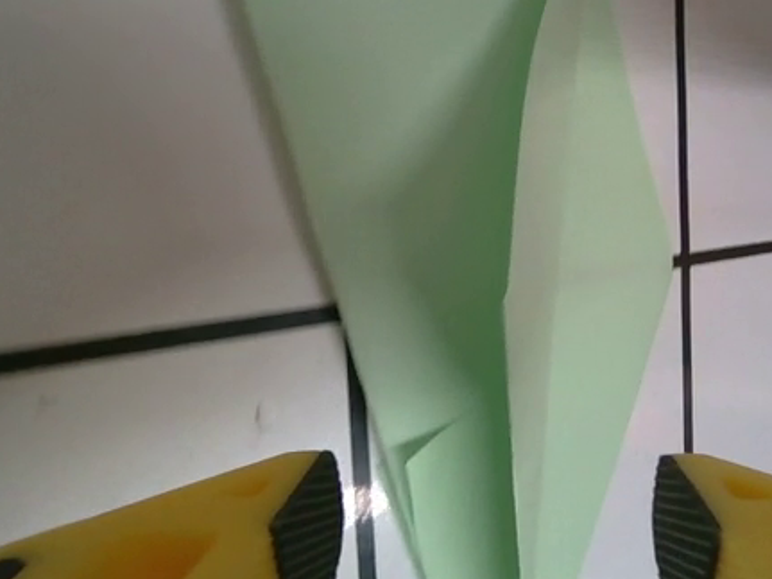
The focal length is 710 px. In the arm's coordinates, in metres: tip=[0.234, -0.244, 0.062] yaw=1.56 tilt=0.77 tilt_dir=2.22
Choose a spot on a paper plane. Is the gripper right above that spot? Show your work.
Paper plane: at (509, 294)
Spot straight below the gripper: (327, 398)
Error right in the picture ≈ 0.043 m
Error up in the picture ≈ 0.017 m
Picture right, in the arm's axes = (cos(yaw), sin(yaw)) = (cos(1.56), sin(1.56)) = (0.011, 1.000)
Picture up, in the arm's axes = (-sin(yaw), cos(yaw)) = (-1.000, 0.011)
Move = error right · picture right + error up · picture up = 0.043 · (0.011, 1.000) + 0.017 · (-1.000, 0.011) = (-0.017, 0.043) m
Goal = tip + move = (0.234, -0.244) + (-0.017, 0.043) = (0.217, -0.201) m
Distance to move = √((-0.017)² + 0.043²) = 0.046 m
Lined up (within 0.02 m)? 0.046 ≥ 0.02, so no
